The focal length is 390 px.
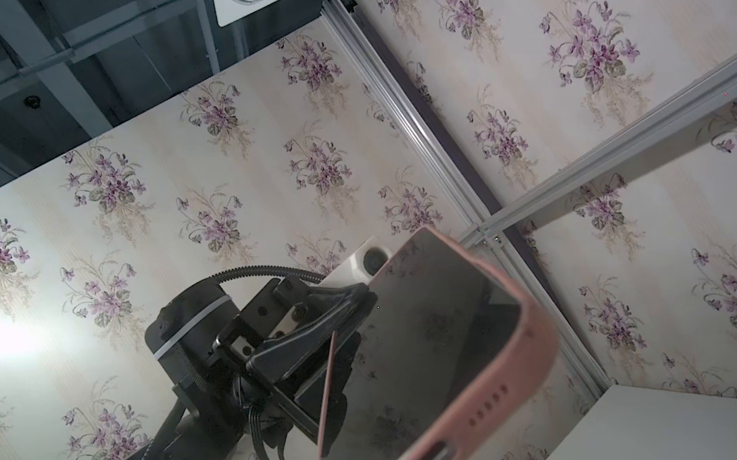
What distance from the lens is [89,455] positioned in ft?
1.955

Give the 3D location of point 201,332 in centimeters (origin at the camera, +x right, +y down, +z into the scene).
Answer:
(-13.2, 7.7, 30.4)

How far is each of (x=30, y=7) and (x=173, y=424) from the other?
281.1cm

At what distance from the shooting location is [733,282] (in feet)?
1.731

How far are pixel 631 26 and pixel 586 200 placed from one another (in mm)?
259

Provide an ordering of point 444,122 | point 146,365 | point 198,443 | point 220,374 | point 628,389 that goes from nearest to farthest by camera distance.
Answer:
1. point 198,443
2. point 220,374
3. point 146,365
4. point 628,389
5. point 444,122

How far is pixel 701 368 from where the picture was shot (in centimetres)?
60.1

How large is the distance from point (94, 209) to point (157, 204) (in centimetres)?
10.2

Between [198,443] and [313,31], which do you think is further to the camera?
[313,31]

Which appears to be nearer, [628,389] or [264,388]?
[264,388]

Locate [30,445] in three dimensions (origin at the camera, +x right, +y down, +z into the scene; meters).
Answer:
(-0.530, 0.316, 0.581)

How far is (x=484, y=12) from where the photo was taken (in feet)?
2.235

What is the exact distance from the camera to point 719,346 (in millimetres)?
570

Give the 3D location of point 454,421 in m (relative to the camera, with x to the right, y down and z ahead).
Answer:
(0.017, 0.035, 0.074)

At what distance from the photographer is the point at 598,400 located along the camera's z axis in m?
0.781

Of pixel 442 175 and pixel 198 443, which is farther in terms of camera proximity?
pixel 442 175

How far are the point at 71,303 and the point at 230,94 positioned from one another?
46.2 centimetres

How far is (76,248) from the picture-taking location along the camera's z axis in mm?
674

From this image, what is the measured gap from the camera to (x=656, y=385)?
0.684 metres

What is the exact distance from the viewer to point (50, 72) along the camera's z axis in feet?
7.502

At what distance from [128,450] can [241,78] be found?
0.674 meters

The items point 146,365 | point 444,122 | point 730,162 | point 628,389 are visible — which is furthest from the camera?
point 444,122

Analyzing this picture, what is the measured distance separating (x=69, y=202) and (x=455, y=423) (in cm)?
82.4
